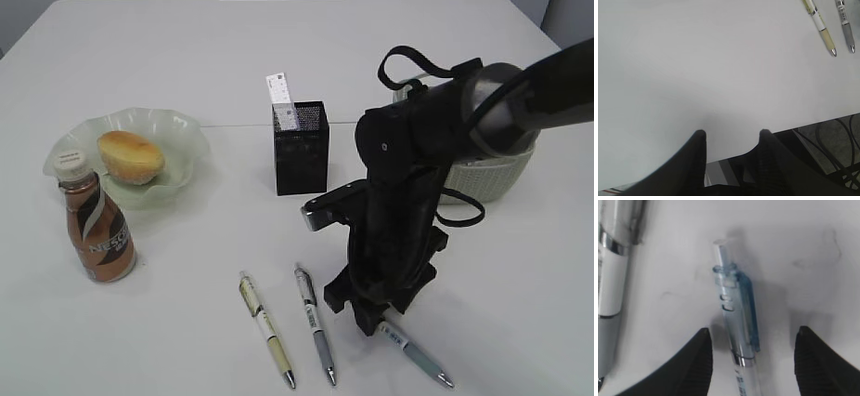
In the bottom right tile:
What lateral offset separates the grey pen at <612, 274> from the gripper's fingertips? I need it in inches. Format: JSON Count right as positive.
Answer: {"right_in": -2.3}
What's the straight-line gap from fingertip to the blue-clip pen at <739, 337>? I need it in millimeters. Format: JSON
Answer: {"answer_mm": 10}
